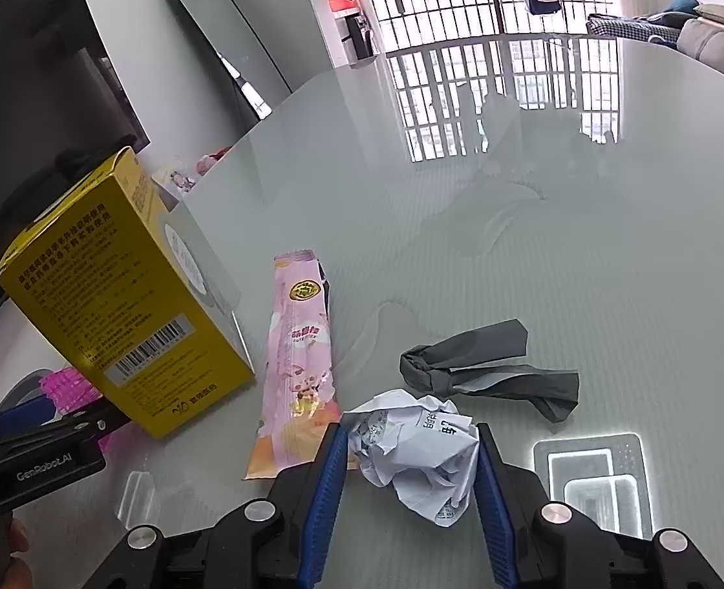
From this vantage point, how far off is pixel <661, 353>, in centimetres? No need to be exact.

13 centimetres

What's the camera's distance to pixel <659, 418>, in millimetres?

110 millimetres

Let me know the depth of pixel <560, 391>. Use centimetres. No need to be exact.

12 centimetres

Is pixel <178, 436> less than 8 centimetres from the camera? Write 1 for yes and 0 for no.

0

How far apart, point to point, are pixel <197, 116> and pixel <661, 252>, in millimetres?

1938 millimetres

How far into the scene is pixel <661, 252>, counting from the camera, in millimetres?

166 millimetres

